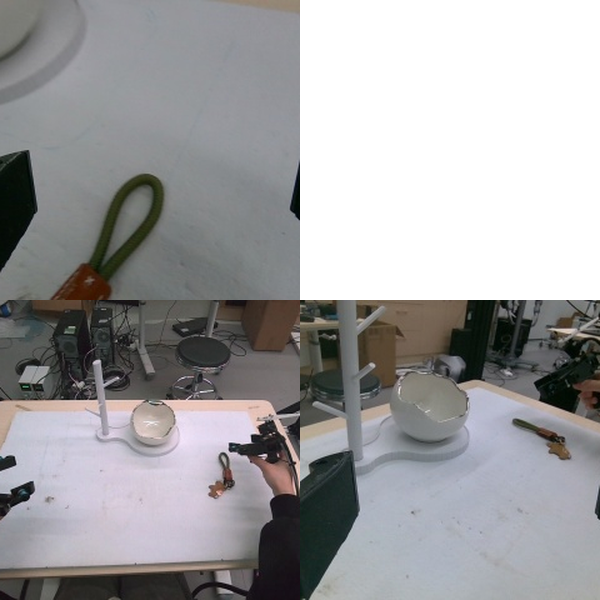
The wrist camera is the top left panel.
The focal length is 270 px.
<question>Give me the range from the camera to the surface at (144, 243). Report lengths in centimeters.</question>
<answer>15.6 cm.</answer>
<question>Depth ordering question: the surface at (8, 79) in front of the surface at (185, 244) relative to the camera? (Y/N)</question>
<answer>N.</answer>
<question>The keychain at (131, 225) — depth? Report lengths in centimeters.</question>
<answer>16.2 cm.</answer>
